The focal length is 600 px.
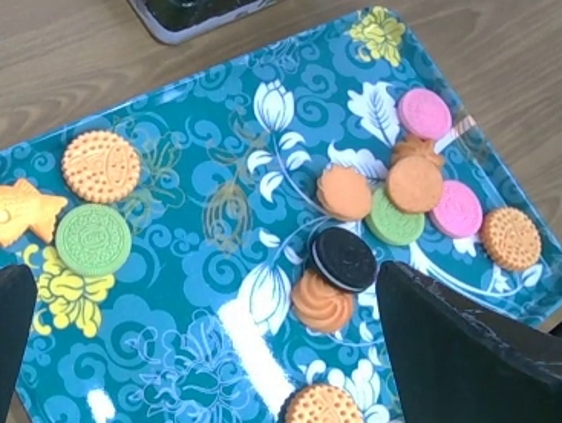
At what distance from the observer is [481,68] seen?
524 millimetres

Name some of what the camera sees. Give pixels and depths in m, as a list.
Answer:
- tin (205, 16): 0.403 m
- tray (205, 354): 0.348 m
- green cookie (94, 238): 0.338 m

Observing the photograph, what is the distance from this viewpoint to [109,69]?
39.2 centimetres

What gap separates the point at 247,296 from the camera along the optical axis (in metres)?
0.37

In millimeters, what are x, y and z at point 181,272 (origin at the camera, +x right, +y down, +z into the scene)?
(-61, 37, 359)

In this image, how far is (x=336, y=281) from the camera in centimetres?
37.1

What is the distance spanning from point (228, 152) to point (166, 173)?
0.154 ft

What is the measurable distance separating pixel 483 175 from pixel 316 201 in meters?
0.15

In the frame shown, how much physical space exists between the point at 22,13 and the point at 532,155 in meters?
0.41

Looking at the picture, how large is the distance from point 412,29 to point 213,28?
0.18 metres

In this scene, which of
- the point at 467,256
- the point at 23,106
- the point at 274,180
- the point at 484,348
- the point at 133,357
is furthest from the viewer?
the point at 467,256

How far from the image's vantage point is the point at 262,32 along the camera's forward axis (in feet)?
1.48

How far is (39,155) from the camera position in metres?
0.35

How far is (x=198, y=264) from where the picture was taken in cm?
36.5

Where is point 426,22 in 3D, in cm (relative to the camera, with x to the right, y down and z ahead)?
(12.1, -15.9, 51.9)

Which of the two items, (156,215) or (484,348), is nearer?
(484,348)

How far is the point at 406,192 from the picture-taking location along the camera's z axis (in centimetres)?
42.4

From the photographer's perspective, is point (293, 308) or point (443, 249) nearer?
point (293, 308)
